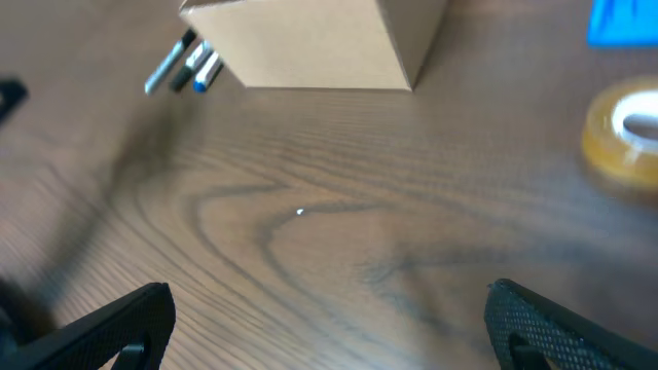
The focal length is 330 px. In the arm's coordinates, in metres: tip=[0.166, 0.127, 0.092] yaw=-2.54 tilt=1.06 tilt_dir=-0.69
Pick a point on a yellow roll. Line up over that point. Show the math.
Yellow roll: at (620, 148)
Spot straight below the gripper: (414, 348)
Offset right in the image ≈ 0.118 m
Offset up in the image ≈ 0.083 m
Image right, in the arm's axes = (cos(yaw), sin(yaw)) = (cos(-2.54), sin(-2.54)) = (-0.824, -0.566)
Image up, in the arm's axes = (-sin(yaw), cos(yaw)) = (0.566, -0.824)
Move = offset right × image right + offset up × image up = 0.118 × (-0.824, -0.566) + 0.083 × (0.566, -0.824) = (-0.050, -0.135) m
New position = tip + move = (0.166, 0.127) + (-0.050, -0.135) = (0.116, -0.008) m
Length of the move = √((-0.050)² + (-0.135)²) = 0.144 m
Lined up before moving (within 0.02 m)? 0.144 ≥ 0.02, so no
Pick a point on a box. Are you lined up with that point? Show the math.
Box: at (341, 44)
Spot straight below the gripper: (414, 348)
Offset right in the image ≈ -0.014 m
Offset up in the image ≈ 0.197 m
Image right, in the arm's axes = (cos(yaw), sin(yaw)) = (cos(-2.54), sin(-2.54)) = (-0.824, -0.566)
Image up, in the arm's axes = (-sin(yaw), cos(yaw)) = (0.566, -0.824)
Move = offset right × image right + offset up × image up = -0.014 × (-0.824, -0.566) + 0.197 × (0.566, -0.824) = (0.123, -0.154) m
New position = tip + move = (0.166, 0.127) + (0.123, -0.154) = (0.289, -0.027) m
Length of the move = √(0.123² + (-0.154)²) = 0.197 m
Lined up (within 0.02 m)? 0.197 ≥ 0.02, so no
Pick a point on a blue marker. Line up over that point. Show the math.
Blue marker: at (211, 68)
Spot straight below the gripper: (414, 348)
Offset right in the image ≈ -0.200 m
Offset up in the image ≈ 0.312 m
Image right, in the arm's axes = (cos(yaw), sin(yaw)) = (cos(-2.54), sin(-2.54)) = (-0.824, -0.566)
Image up, in the arm's axes = (-sin(yaw), cos(yaw)) = (0.566, -0.824)
Move = offset right × image right + offset up × image up = -0.200 × (-0.824, -0.566) + 0.312 × (0.566, -0.824) = (0.341, -0.144) m
New position = tip + move = (0.166, 0.127) + (0.341, -0.144) = (0.507, -0.017) m
Length of the move = √(0.341² + (-0.144)²) = 0.370 m
Lined up before moving (within 0.02 m)? 0.370 ≥ 0.02, so no
